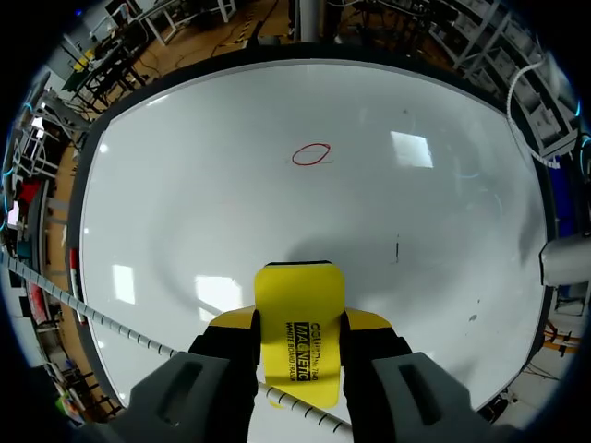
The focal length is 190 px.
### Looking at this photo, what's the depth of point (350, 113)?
17.0 centimetres, roughly.

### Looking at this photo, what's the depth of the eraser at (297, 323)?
9.1 centimetres, roughly.

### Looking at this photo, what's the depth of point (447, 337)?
13.7 centimetres, roughly.

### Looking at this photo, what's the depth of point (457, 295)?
14.3 centimetres, roughly.

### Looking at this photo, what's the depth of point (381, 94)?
17.3 centimetres, roughly.

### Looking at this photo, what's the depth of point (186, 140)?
17.3 centimetres, roughly.

